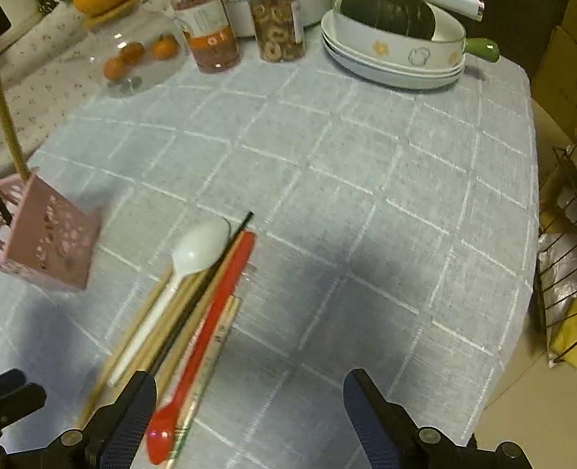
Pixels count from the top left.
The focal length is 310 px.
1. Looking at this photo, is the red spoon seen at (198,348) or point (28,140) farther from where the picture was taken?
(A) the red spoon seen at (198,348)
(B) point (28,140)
B
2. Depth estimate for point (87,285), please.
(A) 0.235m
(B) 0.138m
A
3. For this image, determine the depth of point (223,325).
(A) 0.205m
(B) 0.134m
A
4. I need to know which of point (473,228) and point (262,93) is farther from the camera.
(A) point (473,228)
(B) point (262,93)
B
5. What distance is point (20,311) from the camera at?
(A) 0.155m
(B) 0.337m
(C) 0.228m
C
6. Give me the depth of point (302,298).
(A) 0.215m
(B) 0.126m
A
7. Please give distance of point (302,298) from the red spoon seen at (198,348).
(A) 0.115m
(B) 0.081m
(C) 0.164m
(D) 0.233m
B
